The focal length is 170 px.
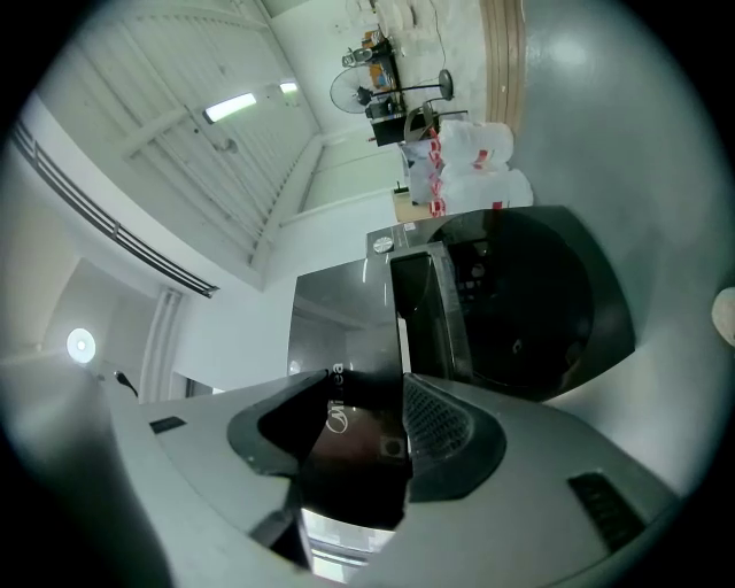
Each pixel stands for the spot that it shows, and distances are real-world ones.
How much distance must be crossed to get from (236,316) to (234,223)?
1200 mm

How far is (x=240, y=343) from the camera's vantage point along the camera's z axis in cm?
169.4

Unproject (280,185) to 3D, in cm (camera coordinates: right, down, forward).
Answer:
(-165.2, -199.1, 282.7)

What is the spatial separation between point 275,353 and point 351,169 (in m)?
3.44

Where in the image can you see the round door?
(540, 309)

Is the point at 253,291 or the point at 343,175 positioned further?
the point at 343,175

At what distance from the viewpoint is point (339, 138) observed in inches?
160.63

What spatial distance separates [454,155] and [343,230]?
141.9 cm

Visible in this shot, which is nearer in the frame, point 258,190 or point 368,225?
point 368,225

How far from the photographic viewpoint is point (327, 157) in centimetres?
374.1

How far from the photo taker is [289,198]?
9.162 feet

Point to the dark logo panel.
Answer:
(351,436)

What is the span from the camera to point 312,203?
2863mm

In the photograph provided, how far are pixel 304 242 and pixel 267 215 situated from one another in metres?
1.09

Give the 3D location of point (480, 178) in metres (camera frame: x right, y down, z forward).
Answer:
(0.555, -0.547, 0.680)

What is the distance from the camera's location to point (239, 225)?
1923 millimetres

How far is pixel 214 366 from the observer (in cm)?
166.5

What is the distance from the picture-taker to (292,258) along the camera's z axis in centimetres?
203.3
